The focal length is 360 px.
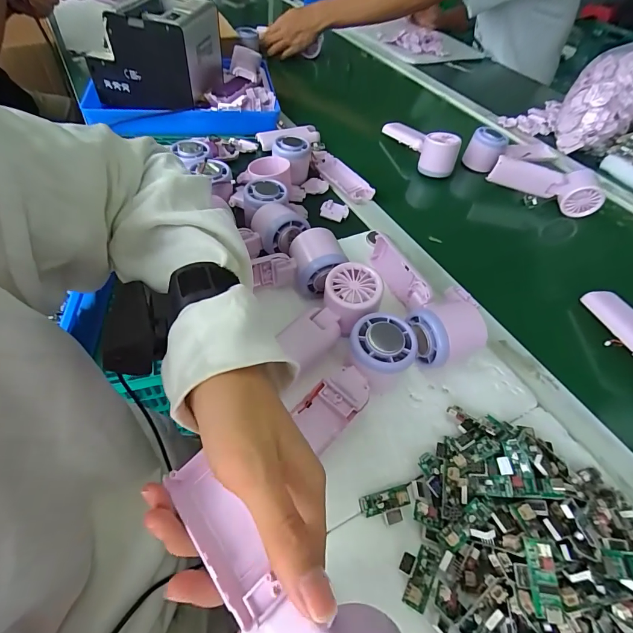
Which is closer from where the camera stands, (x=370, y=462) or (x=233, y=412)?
(x=233, y=412)

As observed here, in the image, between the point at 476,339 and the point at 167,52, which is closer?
the point at 476,339

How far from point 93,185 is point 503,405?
0.381 m

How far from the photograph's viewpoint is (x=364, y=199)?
1.732 ft

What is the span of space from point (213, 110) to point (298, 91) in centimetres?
37.8

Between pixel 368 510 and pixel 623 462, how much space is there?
243mm

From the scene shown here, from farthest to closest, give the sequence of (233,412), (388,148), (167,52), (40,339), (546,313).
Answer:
(546,313) → (388,148) → (167,52) → (40,339) → (233,412)

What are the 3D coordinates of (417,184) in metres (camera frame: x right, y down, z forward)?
(0.174, -0.231, 0.632)

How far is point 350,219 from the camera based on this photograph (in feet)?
1.636

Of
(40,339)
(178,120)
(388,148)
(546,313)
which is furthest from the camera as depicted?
(546,313)

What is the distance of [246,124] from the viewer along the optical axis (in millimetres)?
585

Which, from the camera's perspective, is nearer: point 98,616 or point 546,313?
point 98,616

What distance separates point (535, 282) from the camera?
82.2 centimetres

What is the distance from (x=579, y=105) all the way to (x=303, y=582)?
854 millimetres

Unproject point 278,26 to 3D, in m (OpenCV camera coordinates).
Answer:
(-0.084, -0.628, 0.759)

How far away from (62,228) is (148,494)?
0.171 metres

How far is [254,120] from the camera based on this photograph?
0.585 metres

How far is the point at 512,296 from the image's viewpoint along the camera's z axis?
858 millimetres

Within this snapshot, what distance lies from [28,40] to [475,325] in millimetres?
1110

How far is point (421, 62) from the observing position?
94.3 cm

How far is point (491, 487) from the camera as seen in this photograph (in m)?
0.269

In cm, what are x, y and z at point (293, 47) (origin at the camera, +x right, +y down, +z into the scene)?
(-5.6, -62.1, 81.2)

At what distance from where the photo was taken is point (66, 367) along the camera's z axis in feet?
0.763
